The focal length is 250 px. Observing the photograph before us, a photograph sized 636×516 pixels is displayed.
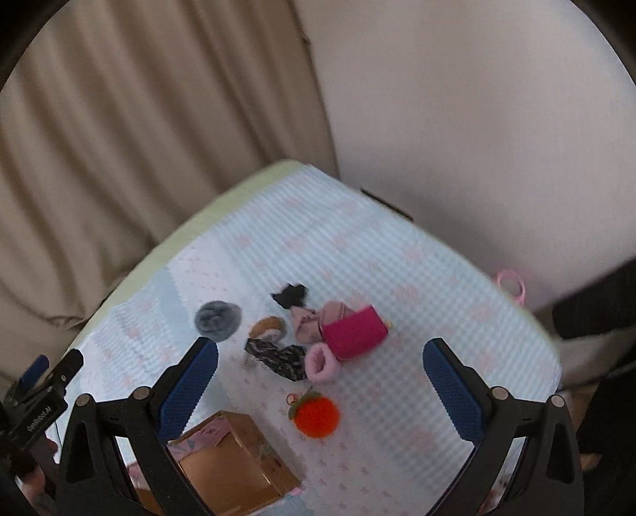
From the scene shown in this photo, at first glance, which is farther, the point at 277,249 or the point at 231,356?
the point at 277,249

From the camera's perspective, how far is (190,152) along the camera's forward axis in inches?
25.11

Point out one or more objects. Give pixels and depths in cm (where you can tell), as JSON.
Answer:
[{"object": "dark patterned scrunchie", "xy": [278, 356], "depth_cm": 40.3}, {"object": "pink ring", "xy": [510, 284]}, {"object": "grey rolled sock", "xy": [217, 316], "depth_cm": 50.5}, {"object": "pink fluffy scrunchie", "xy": [321, 362], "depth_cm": 38.6}, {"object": "magenta pouch", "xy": [354, 332], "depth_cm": 38.6}, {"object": "orange knitted fruit", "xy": [316, 417], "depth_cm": 33.6}]

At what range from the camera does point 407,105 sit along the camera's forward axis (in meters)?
0.46

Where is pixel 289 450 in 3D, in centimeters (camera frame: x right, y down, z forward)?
(-4.7, 31.6, 33.8)

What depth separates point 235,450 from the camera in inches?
13.67

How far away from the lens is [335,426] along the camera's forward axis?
33.5 cm

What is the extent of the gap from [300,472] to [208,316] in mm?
382

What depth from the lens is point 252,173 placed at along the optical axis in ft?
2.66

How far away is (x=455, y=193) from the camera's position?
0.54 m

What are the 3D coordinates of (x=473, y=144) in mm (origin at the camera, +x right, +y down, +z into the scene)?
(343, -274, 400)

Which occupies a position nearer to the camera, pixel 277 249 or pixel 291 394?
pixel 291 394

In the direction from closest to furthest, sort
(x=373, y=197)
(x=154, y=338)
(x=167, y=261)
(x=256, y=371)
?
(x=256, y=371) → (x=154, y=338) → (x=167, y=261) → (x=373, y=197)

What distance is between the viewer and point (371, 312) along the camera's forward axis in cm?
40.5

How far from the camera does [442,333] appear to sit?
0.39m

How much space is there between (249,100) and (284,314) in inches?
26.86

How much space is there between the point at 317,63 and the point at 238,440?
937 millimetres

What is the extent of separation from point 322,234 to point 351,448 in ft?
1.50
